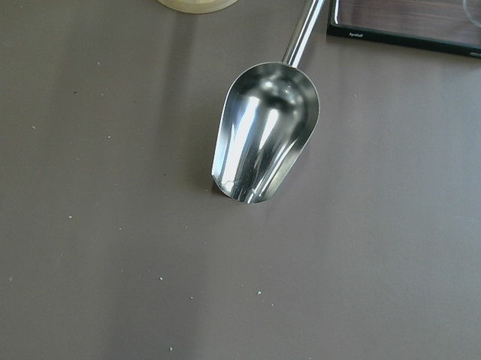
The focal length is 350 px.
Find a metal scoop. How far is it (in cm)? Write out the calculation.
Position in the image: (271, 106)
Edge pixels: (236, 80), (317, 117)
Apparent size = sqrt((317 - 236)^2 + (117 - 80)^2) = 89 px
True size ≈ 9.1 cm
Depth = focal length * true size / apparent size = 350 * 9.1 / 89 = 35.8 cm
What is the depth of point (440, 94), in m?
0.403
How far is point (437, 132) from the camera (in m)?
0.394
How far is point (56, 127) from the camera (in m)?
0.387
